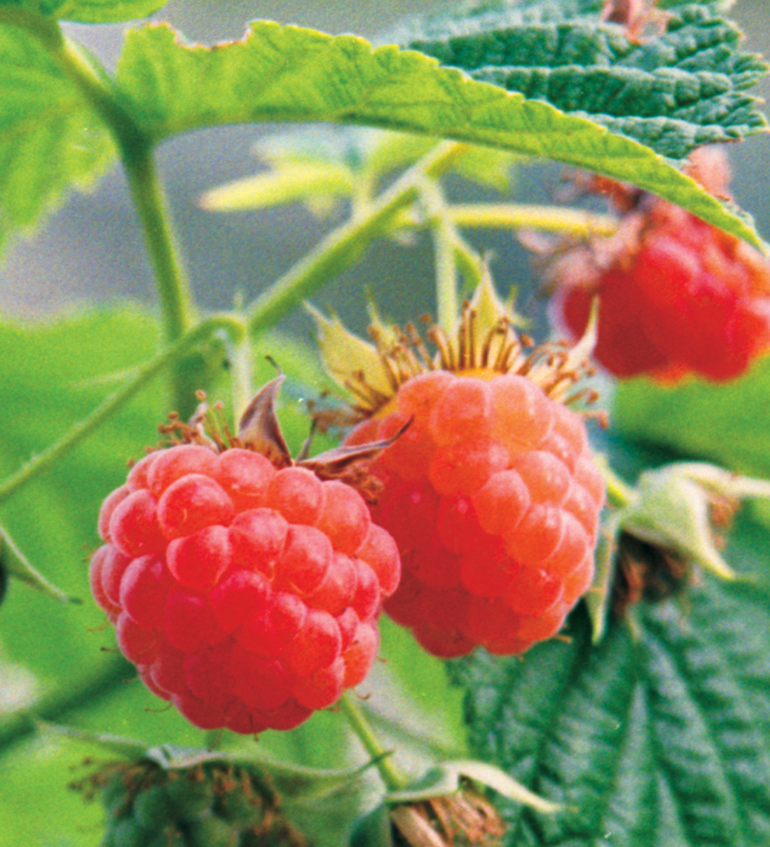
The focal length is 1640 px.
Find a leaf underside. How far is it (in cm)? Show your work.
Position in the image: (376, 98)
Endpoints: (127, 51), (752, 229)
Apparent size = √((752 - 127)² + (229 - 51)²) = 650 px
Real size ≈ 4.6 cm
Distance from the camera = focal length · real size / apparent size = 1640 · 4.6 / 650 = 11.6 cm
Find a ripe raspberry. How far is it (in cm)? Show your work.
Position in the image: (482, 488)
Endpoints: (477, 295), (502, 653)
Apparent size = √((502 - 477)² + (653 - 295)²) = 359 px
Real size ≈ 2.5 cm
Distance from the camera = focal length · real size / apparent size = 1640 · 2.5 / 359 = 11.4 cm
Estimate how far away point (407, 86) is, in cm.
11.4
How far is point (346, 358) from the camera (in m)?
0.124
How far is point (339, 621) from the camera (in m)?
0.105
